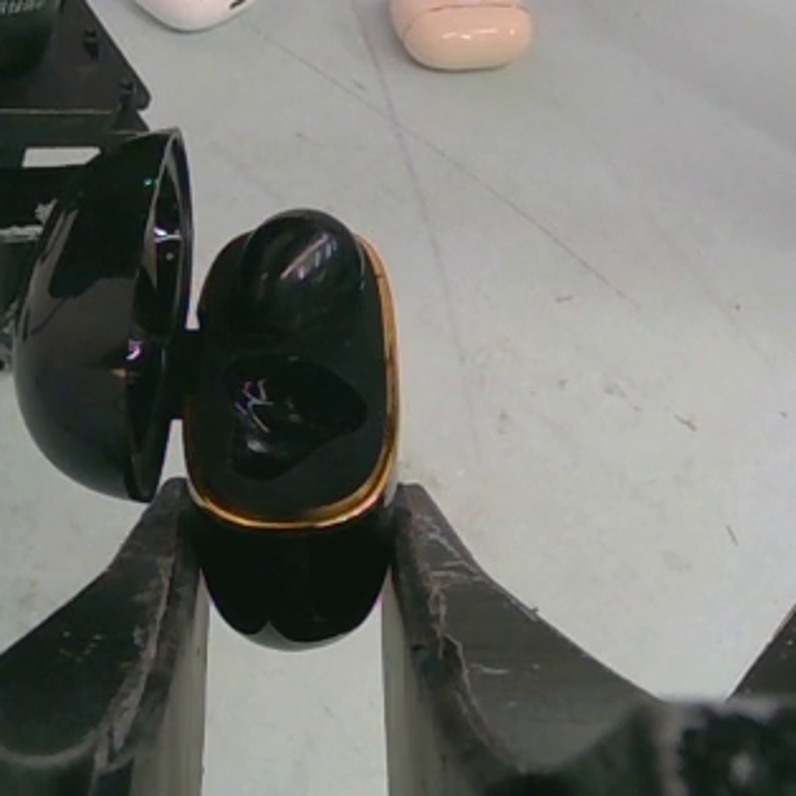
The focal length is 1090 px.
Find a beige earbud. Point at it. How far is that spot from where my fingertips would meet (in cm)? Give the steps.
Where the fingertips would meet: pixel (308, 503), depth ≈ 14.9 cm
Beige earbud: pixel (463, 24), depth ≈ 41.4 cm
Ahead = object depth - fingertip depth = 41.4 - 14.9 = 26.5 cm
Right of the fingertips ≈ 5.5 cm
Down from the fingertips ≈ -15.1 cm
Straight-line distance = √(ahead² + right² + down²) = √(26.5² + 5.5² + (-15.1)²) = 31.0 cm
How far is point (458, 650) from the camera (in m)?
0.089
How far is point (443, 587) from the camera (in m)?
0.105
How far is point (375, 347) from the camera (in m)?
0.122
